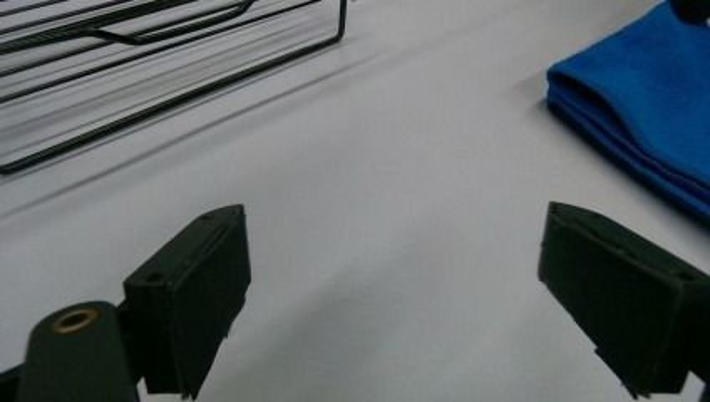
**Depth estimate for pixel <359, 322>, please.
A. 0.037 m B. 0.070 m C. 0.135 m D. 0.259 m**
C

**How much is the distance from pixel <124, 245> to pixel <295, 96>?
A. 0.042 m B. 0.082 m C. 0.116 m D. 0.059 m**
C

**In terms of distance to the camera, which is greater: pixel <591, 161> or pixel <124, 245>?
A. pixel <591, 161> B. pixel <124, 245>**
A

